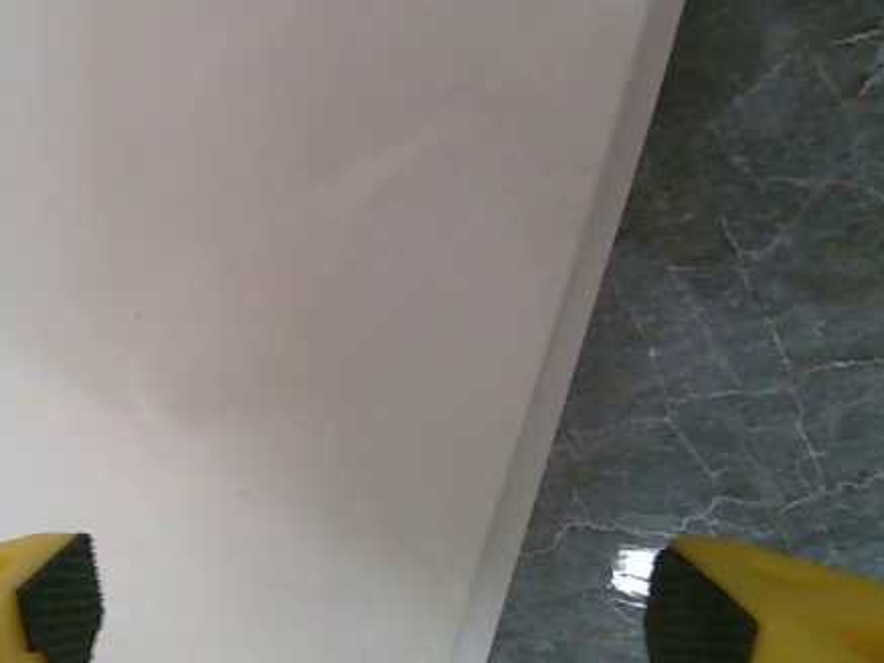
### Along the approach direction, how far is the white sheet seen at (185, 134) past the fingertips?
8.0 centimeters.

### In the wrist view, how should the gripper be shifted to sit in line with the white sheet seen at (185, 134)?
3.6 centimeters left and 3.0 centimeters up.

